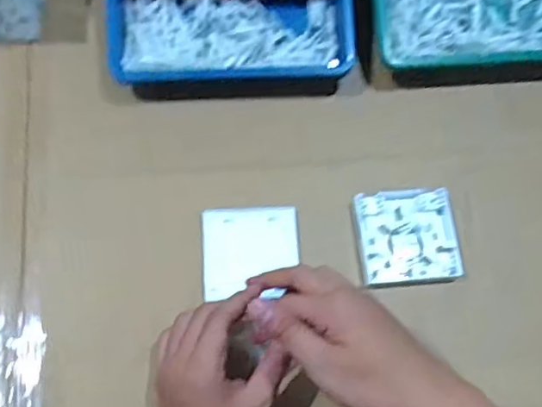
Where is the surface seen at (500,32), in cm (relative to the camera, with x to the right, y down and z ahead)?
(23.3, -17.2, 60.5)

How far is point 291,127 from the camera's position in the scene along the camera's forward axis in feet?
2.080

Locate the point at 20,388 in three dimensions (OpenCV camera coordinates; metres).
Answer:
(-0.220, 0.162, 0.471)

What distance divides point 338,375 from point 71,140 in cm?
36.4

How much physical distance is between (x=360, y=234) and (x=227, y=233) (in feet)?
0.404

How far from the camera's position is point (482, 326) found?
0.570 meters

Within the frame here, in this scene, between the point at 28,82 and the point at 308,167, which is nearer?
the point at 28,82

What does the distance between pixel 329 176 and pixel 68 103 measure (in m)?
0.287

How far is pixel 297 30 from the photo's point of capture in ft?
1.944

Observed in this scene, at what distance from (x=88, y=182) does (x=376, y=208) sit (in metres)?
0.292

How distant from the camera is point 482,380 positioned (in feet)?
1.834

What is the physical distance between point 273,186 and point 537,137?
274mm

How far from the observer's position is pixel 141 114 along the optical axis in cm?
60.2

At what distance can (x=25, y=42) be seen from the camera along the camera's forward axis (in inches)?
23.26

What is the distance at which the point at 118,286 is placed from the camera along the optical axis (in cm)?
59.0

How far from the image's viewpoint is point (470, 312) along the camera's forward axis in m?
0.577

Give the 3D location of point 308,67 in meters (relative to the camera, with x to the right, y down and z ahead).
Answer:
(0.035, -0.132, 0.574)

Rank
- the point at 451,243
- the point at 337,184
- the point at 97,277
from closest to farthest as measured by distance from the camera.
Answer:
1. the point at 451,243
2. the point at 97,277
3. the point at 337,184

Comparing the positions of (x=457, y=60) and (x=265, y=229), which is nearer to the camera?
(x=265, y=229)

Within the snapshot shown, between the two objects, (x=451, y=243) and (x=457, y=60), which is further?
(x=457, y=60)

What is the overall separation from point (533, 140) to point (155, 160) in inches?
15.31

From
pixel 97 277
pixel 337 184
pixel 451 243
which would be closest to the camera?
pixel 451 243

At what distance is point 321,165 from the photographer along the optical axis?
0.639 meters
